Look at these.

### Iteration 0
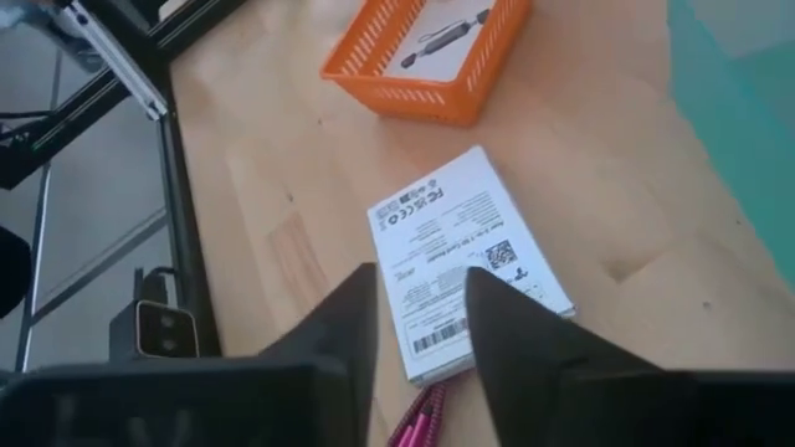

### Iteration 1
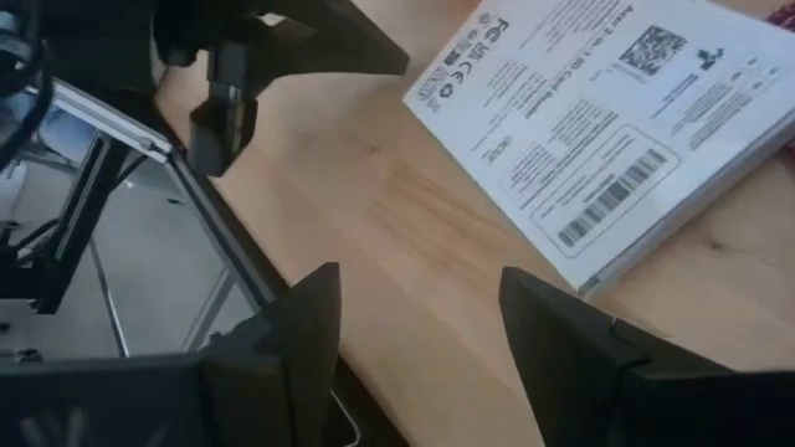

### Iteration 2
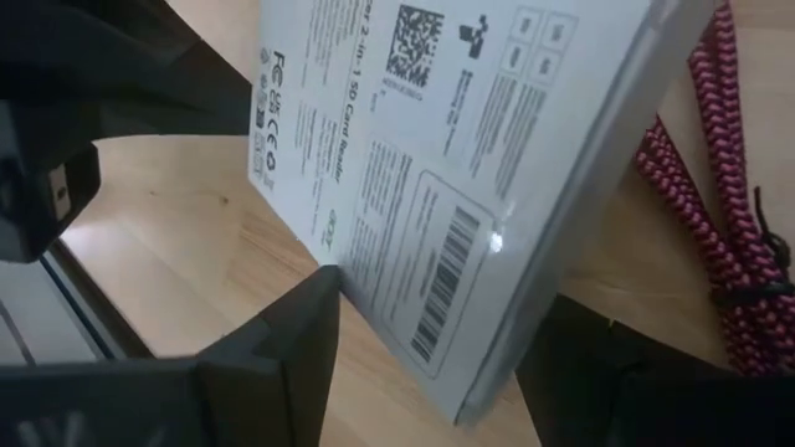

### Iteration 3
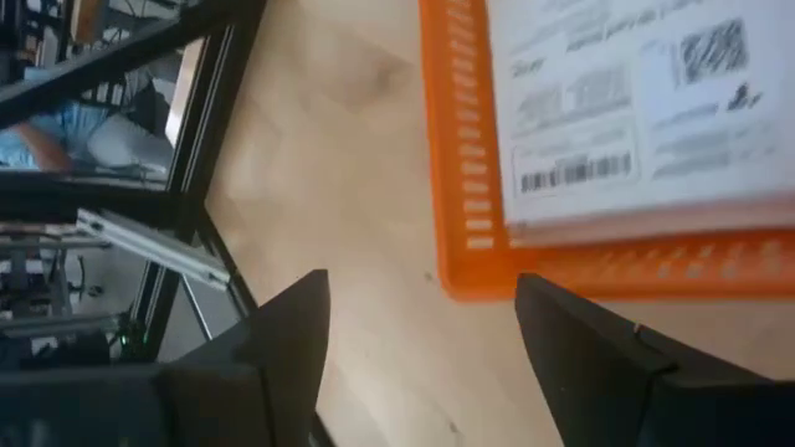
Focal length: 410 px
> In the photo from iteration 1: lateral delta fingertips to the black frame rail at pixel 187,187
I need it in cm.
left 18.7 cm
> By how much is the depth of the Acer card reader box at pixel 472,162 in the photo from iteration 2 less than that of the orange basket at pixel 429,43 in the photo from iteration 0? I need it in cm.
24.0 cm
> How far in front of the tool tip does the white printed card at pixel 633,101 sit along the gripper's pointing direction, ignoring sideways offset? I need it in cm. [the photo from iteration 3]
2.9 cm
